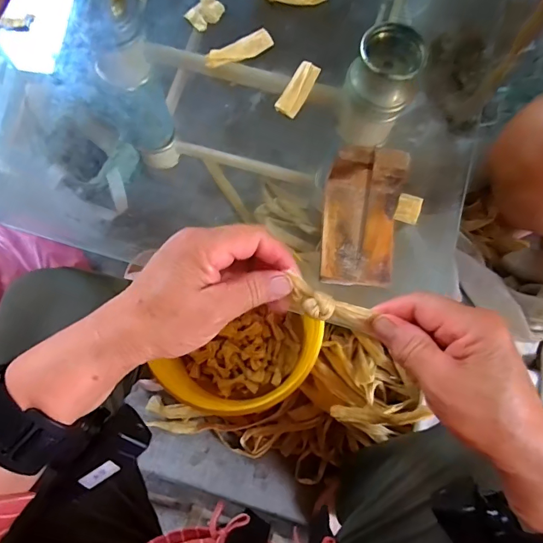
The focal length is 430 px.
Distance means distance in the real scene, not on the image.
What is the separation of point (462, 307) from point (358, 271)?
12.7cm

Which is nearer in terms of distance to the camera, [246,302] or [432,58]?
[246,302]

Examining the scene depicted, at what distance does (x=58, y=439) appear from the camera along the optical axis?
254mm

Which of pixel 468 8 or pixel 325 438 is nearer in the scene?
pixel 325 438

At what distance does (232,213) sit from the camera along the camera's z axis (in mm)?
876

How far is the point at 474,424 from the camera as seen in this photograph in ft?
0.74

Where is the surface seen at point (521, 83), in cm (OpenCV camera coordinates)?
(44.5, -33.5, 77.3)

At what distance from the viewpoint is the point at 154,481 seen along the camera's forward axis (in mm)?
737

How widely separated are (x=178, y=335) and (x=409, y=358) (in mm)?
135

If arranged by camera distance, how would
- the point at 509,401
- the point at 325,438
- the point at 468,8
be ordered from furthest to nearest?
the point at 468,8 > the point at 325,438 > the point at 509,401

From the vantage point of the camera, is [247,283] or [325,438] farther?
[325,438]

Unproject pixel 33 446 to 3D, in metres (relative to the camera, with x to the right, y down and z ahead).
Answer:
(-0.134, 0.099, 0.241)

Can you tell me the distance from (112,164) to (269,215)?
12.36 inches

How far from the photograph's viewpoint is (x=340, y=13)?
0.46 m

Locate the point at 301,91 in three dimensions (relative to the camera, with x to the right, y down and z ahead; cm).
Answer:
(2.9, -17.9, 43.1)

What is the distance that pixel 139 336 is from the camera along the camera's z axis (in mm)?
240

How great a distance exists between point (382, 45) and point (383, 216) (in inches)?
8.57

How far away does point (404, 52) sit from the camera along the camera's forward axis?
46.4 cm

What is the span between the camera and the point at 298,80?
17.05 inches

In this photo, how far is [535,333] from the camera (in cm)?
67.0

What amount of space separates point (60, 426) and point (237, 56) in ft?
1.21

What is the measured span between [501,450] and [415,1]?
2.617 feet

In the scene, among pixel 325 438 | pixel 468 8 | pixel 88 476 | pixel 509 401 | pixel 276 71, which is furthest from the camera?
pixel 468 8
